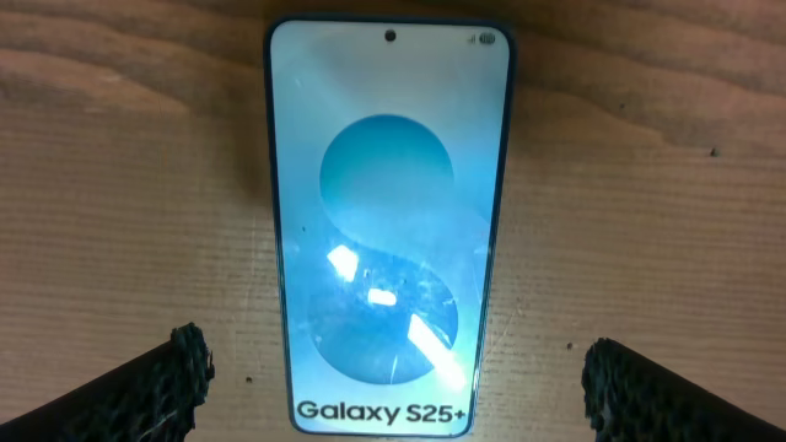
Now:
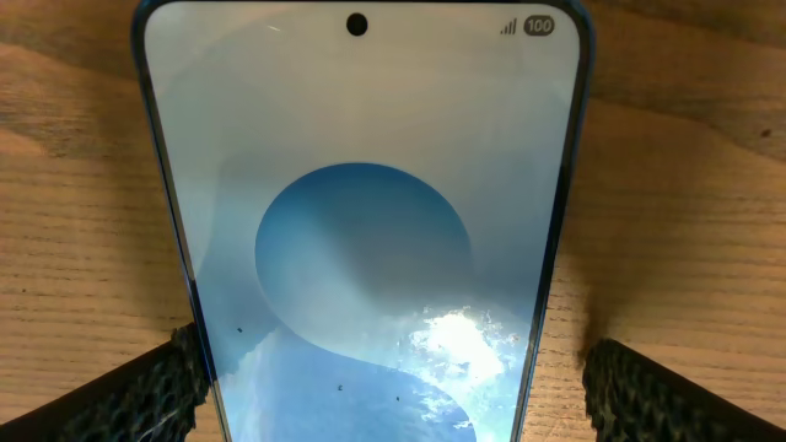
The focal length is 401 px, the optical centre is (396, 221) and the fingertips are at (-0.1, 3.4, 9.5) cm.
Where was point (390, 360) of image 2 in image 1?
[401, 251]
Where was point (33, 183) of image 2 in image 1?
[178, 132]
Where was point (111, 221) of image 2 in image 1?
[223, 158]
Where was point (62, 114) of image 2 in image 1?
[204, 88]
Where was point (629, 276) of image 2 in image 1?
[552, 198]
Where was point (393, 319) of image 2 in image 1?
[403, 222]
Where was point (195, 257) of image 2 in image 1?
[282, 175]
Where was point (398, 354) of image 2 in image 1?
[406, 247]
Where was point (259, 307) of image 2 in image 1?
[318, 211]
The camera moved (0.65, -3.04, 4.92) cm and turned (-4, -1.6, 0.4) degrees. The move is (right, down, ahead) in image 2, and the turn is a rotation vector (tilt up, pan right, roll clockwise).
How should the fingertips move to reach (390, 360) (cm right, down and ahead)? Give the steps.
Same point in image 1: (401, 251)
Lens distortion: small
With the camera's turn undone = (401, 251) rotated by (4, 1.6, -0.4) degrees = (412, 223)
Parallax in y = 223 - 360 = -137 px
Pixels from centre = 223 - 221 = 2 px
Depth = (focal length * move down - pixels from centre * move ahead) / parallax = (401 * (-3.04) - 2 * 4.92) / (-137) = (-1219.04 - 9.84) / (-137) = -1228.88 / (-137) = 9.0 cm
Right of the camera = (x - centre x) * depth / focal length = (390 - 396) * 9.0 / 401 = -0.1 cm
Down from the camera = (y - centre y) * depth / focal length = (360 - 221) * 9.0 / 401 = 3.1 cm
From the fingertips = (right, down, depth) - fingertips = (-0.1, 3.1, 9.0) - (-0.1, 3.4, 9.5) = (0.0, -0.3, -0.5) cm
If I closed now, would that point be between the fingertips? yes
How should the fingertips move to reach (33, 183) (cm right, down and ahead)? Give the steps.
Same point in image 1: (178, 132)
Lens distortion: small
With the camera's turn undone = (178, 132) rotated by (4, 1.6, -0.4) degrees = (188, 105)
Parallax in x = 188 - 33 = 155 px
Pixels from centre = 188 - 396 = -208 px
Depth = (focal length * move right - pixels from centre * move ahead) / parallax = (401 * 0.65 - (-208) * 4.92) / 155 = (260.65 - (-1023.36)) / 155 = 1284.01 / 155 = 8.3 cm
Right of the camera = (x - centre x) * depth / focal length = (33 - 396) * 8.3 / 401 = -7.5 cm
Down from the camera = (y - centre y) * depth / focal length = (183 - 221) * 8.3 / 401 = -0.8 cm
From the fingertips = (right, down, depth) - fingertips = (-7.5, -0.8, 8.3) - (-0.1, 3.4, 9.5) = (-7.4, -4.2, -1.2) cm
If I closed now, would that point be between the fingertips? no
